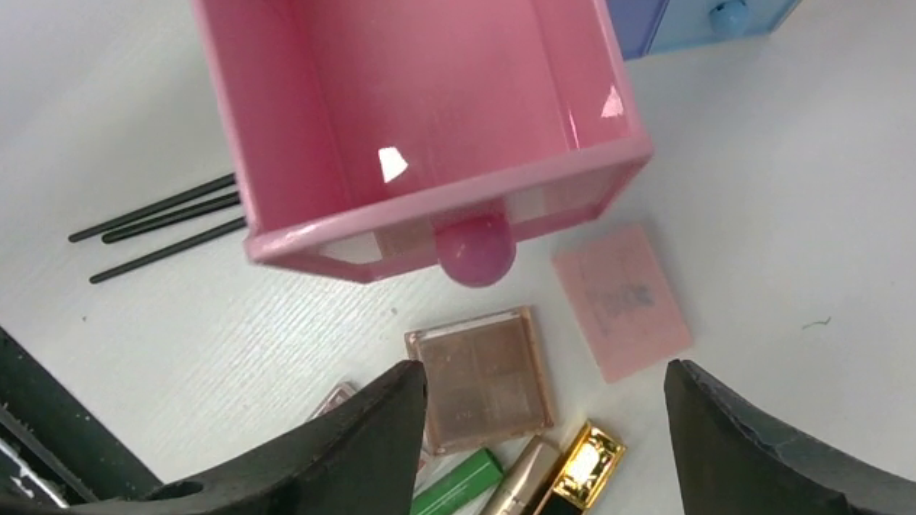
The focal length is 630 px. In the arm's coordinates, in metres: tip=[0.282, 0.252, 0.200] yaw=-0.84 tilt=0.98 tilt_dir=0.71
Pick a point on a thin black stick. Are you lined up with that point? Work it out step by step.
Thin black stick: at (189, 244)
Spot straight below the gripper: (534, 364)
Gap right in the picture ≈ -0.188 m
Gap up in the picture ≈ 0.063 m
Picture right, in the arm's axes = (cos(yaw), sin(yaw)) = (cos(-0.84), sin(-0.84)) = (0.667, -0.745)
Picture up, in the arm's axes = (-sin(yaw), cos(yaw)) = (0.745, 0.667)
Move = gap right * picture right + gap up * picture up = -0.188 * (0.667, -0.745) + 0.063 * (0.745, 0.667) = (-0.078, 0.182) m
Goal = tip + move = (0.282, 0.252) + (-0.078, 0.182) = (0.204, 0.434) m
Distance to move = sqrt((-0.078)^2 + 0.182^2) = 0.198 m
Lined up (within 0.02 m)? 0.198 >= 0.02, so no
